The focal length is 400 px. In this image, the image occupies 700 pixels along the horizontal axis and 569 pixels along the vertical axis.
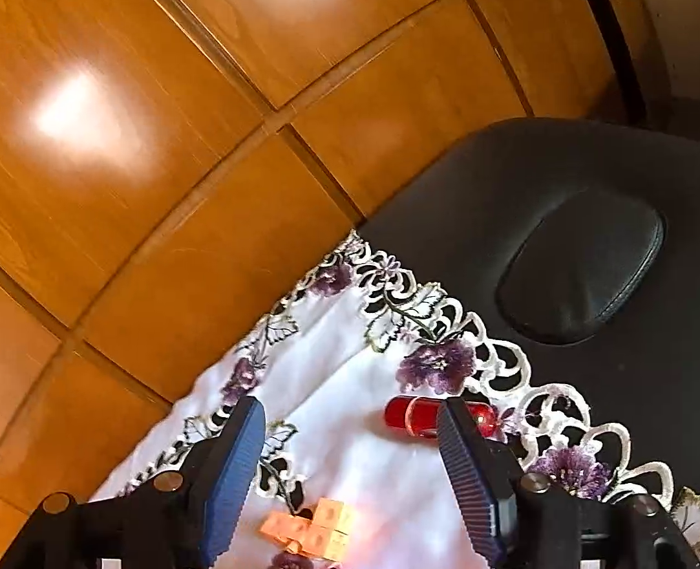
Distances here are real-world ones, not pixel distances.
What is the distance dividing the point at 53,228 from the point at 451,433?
477 millimetres

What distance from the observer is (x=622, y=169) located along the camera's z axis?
0.28 m

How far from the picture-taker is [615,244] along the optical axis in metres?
0.25

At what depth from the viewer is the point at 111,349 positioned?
1.464 feet

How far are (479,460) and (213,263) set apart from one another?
0.45m

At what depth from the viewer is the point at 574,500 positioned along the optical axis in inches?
2.52

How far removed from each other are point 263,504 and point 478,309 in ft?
0.74

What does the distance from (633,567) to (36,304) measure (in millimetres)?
559

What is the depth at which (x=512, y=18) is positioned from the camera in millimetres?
533

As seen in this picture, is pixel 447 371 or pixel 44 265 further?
pixel 44 265

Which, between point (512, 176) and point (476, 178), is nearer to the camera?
point (512, 176)

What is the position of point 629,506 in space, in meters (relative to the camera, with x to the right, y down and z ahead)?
(0.061, 0.048, 0.060)

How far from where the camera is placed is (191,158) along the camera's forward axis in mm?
424

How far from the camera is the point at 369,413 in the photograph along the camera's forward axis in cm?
27.9

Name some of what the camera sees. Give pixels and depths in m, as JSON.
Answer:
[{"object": "red cylinder", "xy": [413, 416], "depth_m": 0.230}, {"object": "orange block", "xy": [316, 536], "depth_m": 0.209}]

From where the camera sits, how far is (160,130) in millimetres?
396

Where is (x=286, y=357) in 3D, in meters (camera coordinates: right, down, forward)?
(-0.062, 0.072, 0.382)
